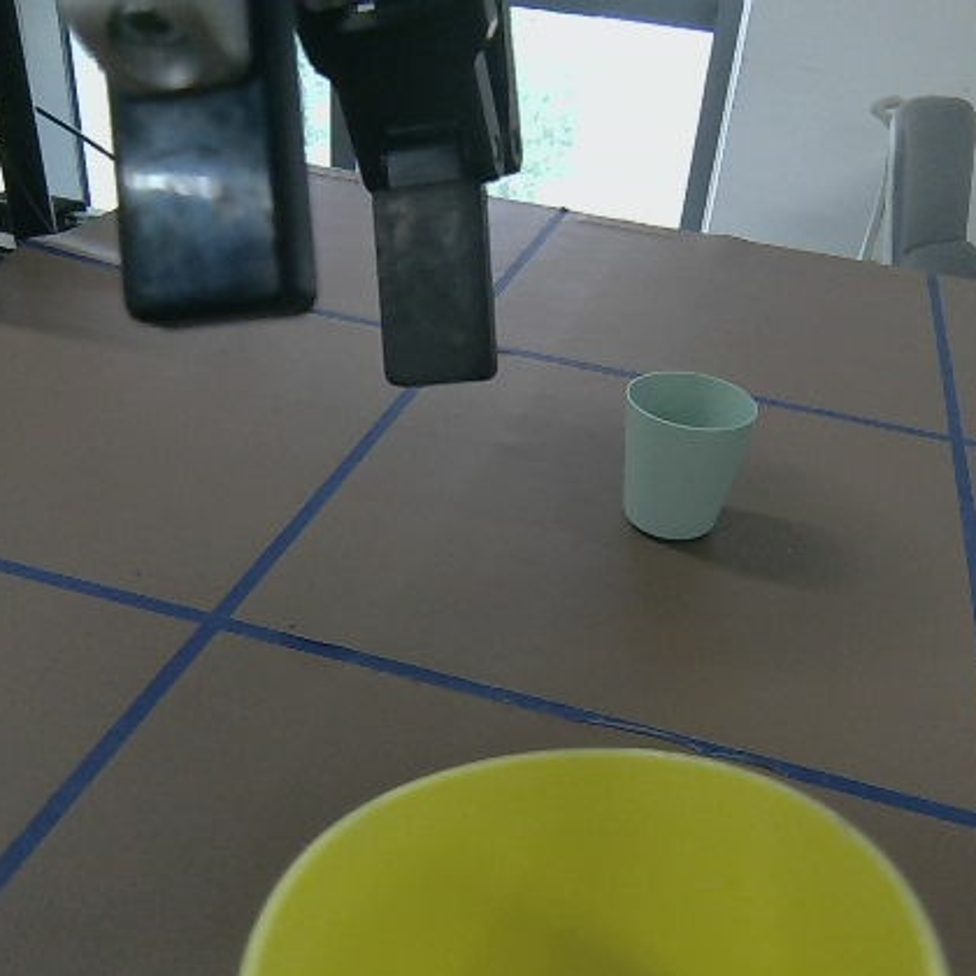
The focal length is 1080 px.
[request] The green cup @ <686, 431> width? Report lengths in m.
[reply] 0.068
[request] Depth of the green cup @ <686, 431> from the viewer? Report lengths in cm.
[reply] 60.3
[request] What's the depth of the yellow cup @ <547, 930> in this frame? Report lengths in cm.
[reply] 15.6
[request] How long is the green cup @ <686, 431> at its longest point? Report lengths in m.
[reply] 0.103
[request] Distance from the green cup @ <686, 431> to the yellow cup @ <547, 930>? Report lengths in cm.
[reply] 47.4
